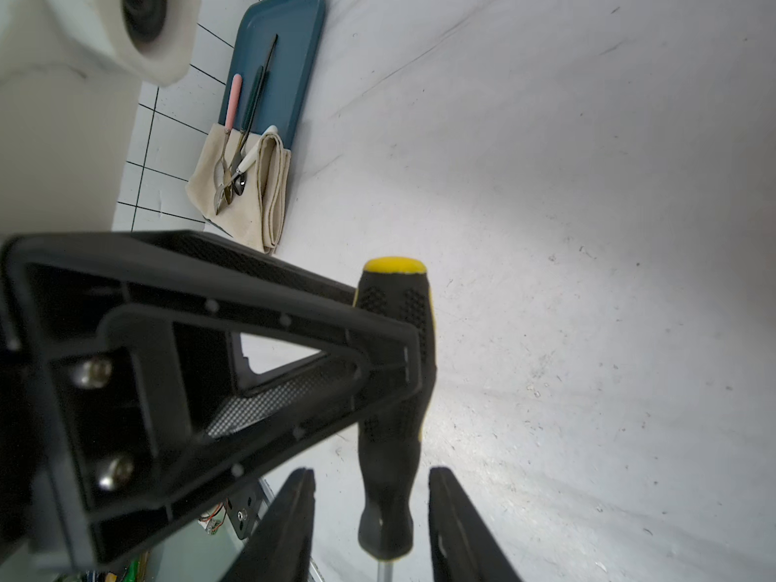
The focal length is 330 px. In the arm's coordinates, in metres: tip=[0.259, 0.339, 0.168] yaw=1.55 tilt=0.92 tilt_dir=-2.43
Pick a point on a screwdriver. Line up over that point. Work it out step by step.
Screwdriver: at (394, 285)
Where the gripper would land: (376, 485)
Error right in the picture ≈ 0.012 m
Error up in the picture ≈ 0.052 m
Picture right, in the arm's axes = (cos(yaw), sin(yaw)) = (cos(1.55), sin(1.55)) = (0.021, 1.000)
Picture up, in the arm's axes = (-sin(yaw), cos(yaw)) = (-1.000, 0.021)
Move = error right × picture right + error up × picture up = 0.012 × (0.021, 1.000) + 0.052 × (-1.000, 0.021) = (-0.052, 0.013) m
Target = tip + move = (0.259, 0.339) + (-0.052, 0.013) = (0.207, 0.352) m
Length of the move = √((-0.052)² + 0.013²) = 0.054 m
Lined up to begin with (within 0.02 m)? 0.054 ≥ 0.02, so no
